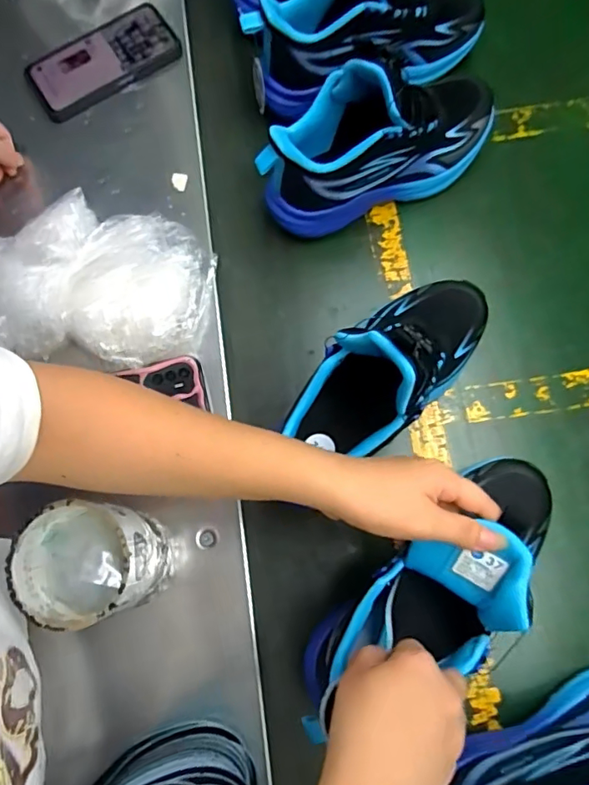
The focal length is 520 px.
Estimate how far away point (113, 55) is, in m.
0.562
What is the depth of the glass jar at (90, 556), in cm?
38.5
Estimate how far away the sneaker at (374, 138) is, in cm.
49.5
